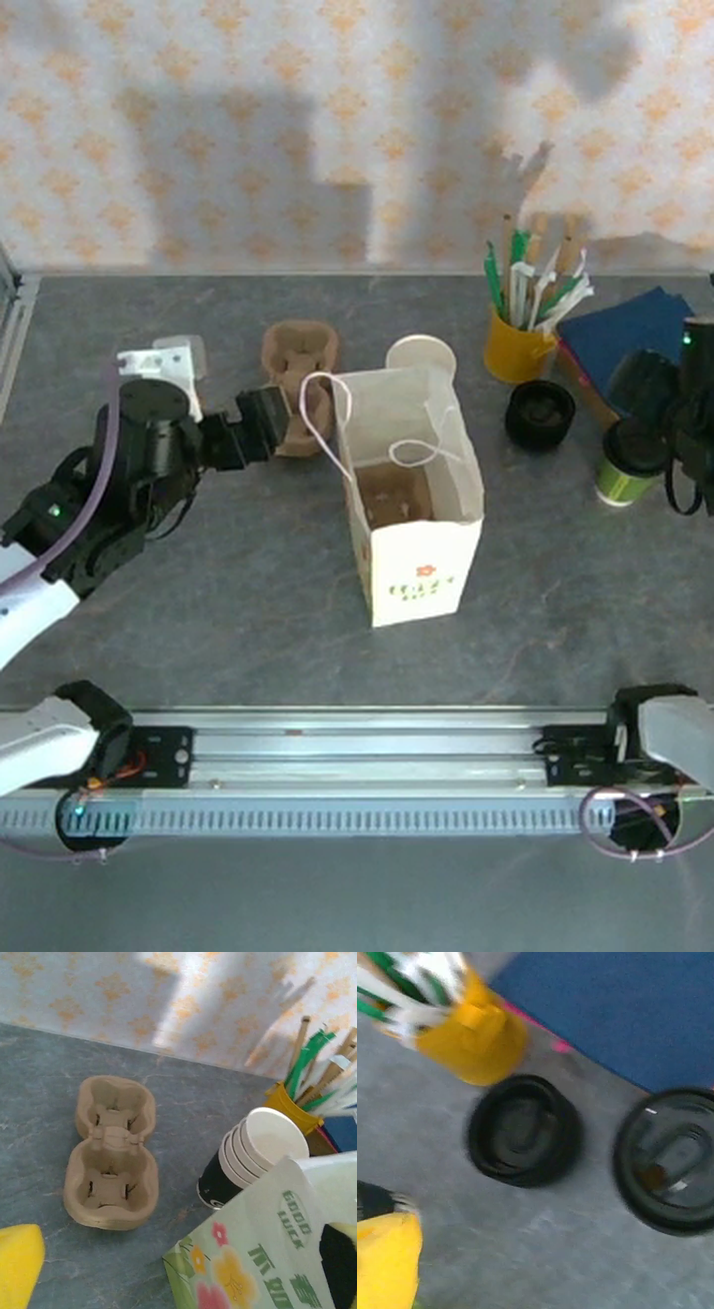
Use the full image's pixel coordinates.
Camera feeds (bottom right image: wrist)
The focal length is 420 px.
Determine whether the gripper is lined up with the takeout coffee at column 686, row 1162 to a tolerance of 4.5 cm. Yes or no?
No
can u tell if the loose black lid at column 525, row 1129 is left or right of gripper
Left
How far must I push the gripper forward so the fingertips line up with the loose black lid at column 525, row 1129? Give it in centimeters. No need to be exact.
23 cm
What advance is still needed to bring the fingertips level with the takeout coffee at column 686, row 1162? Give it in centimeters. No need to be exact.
12 cm
